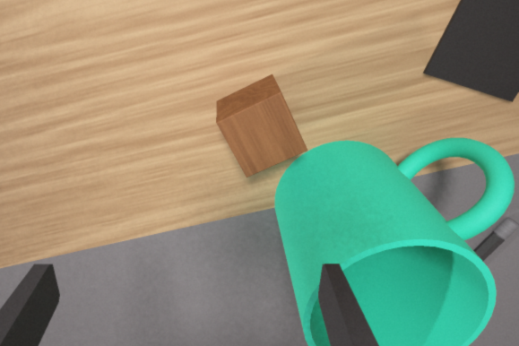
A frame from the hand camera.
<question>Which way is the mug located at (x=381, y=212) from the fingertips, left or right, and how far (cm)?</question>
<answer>Probably 7.6 cm to the right.</answer>
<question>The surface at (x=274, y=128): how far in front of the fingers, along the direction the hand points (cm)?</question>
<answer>The surface at (x=274, y=128): 8.7 cm.</answer>
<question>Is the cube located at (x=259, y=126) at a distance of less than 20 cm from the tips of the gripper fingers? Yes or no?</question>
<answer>Yes</answer>
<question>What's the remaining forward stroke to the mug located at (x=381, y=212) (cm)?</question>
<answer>The mug located at (x=381, y=212) is 4.8 cm ahead.</answer>
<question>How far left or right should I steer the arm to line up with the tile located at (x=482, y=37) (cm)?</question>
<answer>Around 14.5 cm to the right.</answer>
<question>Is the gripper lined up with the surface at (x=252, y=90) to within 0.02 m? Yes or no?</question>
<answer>No</answer>
